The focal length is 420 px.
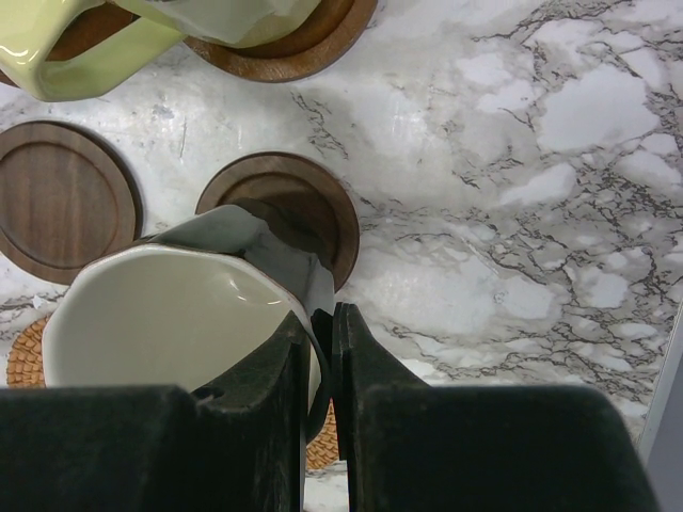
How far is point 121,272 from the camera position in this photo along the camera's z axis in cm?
12.5

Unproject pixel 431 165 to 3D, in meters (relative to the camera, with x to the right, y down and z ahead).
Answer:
(0.046, -0.048, 0.218)

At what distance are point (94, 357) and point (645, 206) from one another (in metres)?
0.26

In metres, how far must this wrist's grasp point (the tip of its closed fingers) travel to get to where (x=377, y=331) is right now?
0.10

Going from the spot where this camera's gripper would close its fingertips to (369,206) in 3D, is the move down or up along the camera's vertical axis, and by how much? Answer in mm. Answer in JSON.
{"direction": "up", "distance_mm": 46}

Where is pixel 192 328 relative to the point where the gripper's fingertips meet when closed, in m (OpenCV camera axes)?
(-0.056, 0.011, 0.025)

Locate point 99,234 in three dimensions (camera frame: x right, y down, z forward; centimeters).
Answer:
(-13.5, -1.3, 23.0)

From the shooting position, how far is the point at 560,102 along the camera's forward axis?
20.7cm

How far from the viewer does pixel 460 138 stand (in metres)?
0.21

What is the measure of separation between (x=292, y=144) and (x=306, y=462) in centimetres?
16.9

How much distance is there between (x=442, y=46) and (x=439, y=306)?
0.447ft

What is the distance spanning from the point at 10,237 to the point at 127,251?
0.18 meters

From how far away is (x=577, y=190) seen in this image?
0.719ft

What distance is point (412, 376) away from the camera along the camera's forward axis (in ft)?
0.27

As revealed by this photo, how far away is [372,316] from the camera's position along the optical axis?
24.4cm

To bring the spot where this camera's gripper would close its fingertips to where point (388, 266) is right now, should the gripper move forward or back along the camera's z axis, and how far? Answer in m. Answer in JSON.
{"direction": "forward", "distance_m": 0.086}

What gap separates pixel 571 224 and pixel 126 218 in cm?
24.0

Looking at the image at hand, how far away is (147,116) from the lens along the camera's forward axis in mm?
217

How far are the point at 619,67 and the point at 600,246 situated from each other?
0.296ft

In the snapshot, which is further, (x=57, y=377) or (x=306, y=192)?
(x=306, y=192)

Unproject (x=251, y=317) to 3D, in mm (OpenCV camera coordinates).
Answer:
(-43, 28, 196)

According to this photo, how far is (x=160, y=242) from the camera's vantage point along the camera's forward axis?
114 millimetres

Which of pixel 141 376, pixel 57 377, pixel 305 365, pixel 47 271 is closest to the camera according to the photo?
pixel 305 365

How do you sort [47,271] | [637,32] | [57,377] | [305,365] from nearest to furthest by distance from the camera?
[305,365] → [57,377] → [637,32] → [47,271]

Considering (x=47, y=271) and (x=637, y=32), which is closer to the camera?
(x=637, y=32)

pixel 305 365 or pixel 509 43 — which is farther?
pixel 509 43

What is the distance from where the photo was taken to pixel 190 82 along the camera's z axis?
8.32 inches
